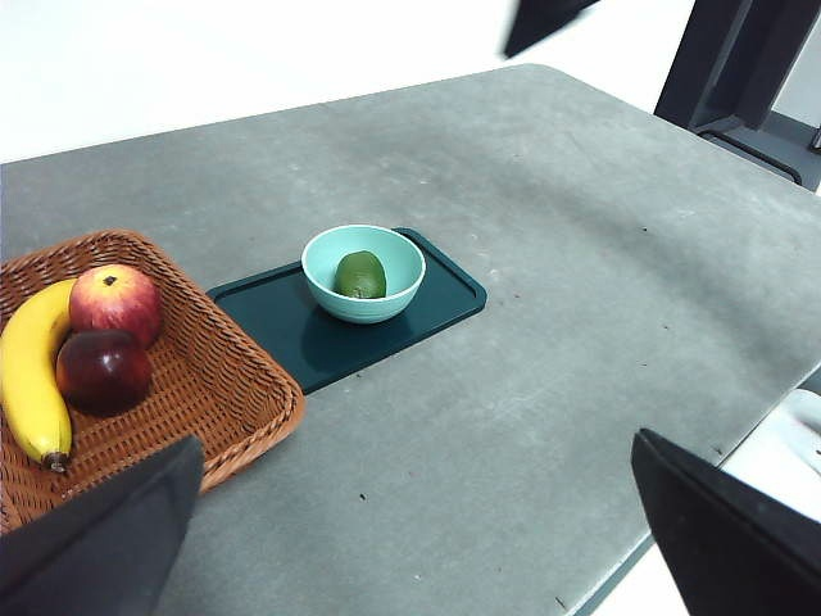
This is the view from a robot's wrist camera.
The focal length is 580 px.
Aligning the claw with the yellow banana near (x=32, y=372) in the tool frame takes 11.2 in left and 4.8 in down.
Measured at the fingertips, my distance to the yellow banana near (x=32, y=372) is 16.4 in.
